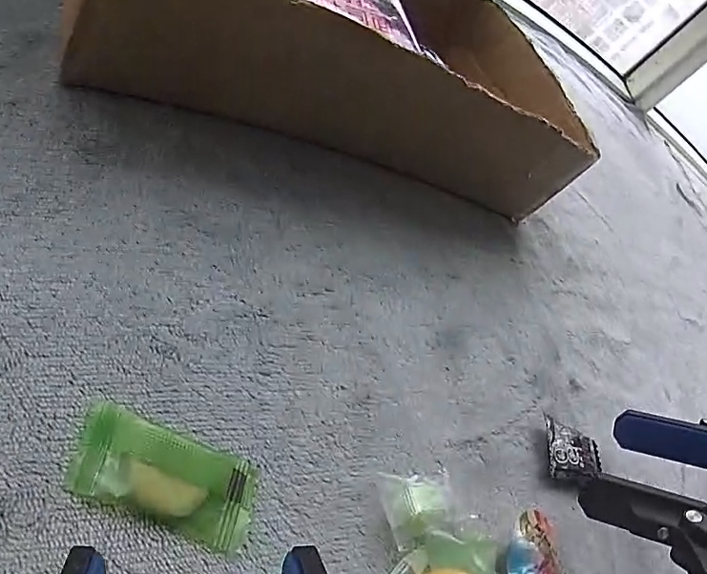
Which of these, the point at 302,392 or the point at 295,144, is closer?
the point at 302,392

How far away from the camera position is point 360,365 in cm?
19.1

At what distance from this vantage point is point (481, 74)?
0.369 meters

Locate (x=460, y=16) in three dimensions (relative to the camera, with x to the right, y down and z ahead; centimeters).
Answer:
(8.4, -19.0, 38.0)

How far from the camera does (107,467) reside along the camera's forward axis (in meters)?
0.122

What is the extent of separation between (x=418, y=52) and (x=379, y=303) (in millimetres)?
95

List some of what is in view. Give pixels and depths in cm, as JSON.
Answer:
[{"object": "green candy packet", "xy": [160, 473], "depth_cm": 12.8}]

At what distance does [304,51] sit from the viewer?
196 mm

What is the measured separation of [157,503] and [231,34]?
0.490 ft

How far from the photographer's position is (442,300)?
0.783 feet

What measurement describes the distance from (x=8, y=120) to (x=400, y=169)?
167mm

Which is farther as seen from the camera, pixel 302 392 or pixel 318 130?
pixel 318 130

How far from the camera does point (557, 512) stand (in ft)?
0.720

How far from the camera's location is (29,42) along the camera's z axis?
0.620ft

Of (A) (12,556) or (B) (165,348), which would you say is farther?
(B) (165,348)

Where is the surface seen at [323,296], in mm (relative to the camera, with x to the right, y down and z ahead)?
(-10, 3, 198)

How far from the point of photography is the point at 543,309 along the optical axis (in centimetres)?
29.3

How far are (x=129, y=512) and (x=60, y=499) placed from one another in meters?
0.017
